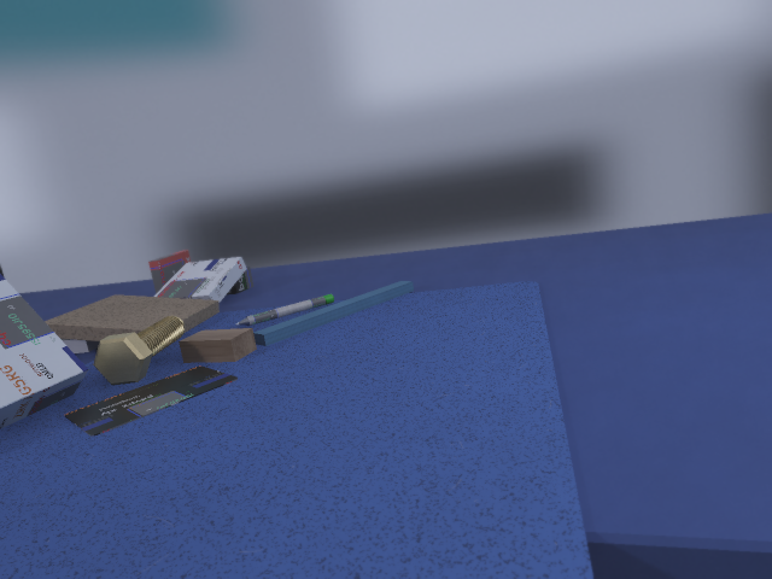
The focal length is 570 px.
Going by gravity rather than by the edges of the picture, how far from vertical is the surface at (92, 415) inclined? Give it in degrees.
90 deg

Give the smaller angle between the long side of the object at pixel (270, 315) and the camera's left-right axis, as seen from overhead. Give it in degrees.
33 deg

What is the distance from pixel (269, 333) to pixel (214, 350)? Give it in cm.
4 cm

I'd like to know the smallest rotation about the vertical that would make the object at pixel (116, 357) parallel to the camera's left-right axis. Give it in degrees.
85 deg

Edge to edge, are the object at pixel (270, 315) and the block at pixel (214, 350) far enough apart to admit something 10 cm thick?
no

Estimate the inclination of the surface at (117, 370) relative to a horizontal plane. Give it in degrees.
90 deg

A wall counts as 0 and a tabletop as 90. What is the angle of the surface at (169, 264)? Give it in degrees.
1 deg

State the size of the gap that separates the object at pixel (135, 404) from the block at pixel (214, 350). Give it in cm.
1 cm

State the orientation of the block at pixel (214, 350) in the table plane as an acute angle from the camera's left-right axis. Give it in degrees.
21 deg

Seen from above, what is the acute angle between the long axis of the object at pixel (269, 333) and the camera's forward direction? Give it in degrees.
46 deg

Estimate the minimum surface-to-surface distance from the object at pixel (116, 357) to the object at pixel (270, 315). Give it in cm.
4 cm

